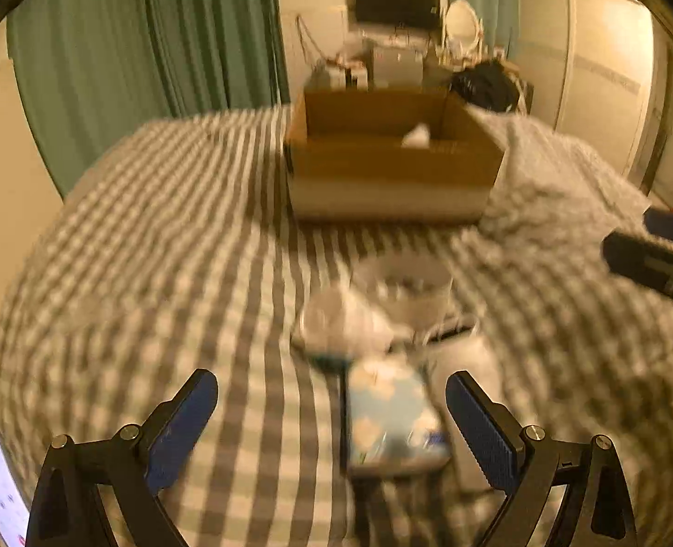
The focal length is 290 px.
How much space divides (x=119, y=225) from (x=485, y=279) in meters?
0.322

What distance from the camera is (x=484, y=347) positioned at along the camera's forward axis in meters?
0.144

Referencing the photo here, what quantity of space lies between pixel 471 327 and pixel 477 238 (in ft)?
0.501

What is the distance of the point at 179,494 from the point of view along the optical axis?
72 millimetres

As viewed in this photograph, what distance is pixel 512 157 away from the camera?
1.060 feet

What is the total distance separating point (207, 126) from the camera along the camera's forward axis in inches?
16.89

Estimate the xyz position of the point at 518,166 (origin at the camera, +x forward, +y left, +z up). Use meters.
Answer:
(0.293, -0.233, 0.141)

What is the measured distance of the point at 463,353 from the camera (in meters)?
0.142

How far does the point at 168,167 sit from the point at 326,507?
14.11 inches

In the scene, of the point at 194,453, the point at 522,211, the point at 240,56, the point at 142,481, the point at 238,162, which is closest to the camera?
the point at 142,481

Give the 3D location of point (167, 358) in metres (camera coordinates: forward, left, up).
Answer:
(0.113, 0.080, -0.039)

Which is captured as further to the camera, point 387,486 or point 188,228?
point 188,228

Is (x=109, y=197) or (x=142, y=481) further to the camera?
(x=109, y=197)

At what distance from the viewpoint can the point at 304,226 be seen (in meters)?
0.301

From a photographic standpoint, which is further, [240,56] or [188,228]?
[240,56]

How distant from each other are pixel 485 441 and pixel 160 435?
0.099 m

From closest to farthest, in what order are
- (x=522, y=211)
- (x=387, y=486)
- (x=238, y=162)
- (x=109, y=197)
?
(x=387, y=486) < (x=109, y=197) < (x=522, y=211) < (x=238, y=162)

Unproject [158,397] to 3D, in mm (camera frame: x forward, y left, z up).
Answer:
(97, 77, -53)

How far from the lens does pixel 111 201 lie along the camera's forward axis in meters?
0.209

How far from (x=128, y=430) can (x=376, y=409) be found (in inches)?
4.51

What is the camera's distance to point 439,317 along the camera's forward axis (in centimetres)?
20.2

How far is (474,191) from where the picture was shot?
0.259 m

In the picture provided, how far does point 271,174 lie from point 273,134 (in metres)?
0.113
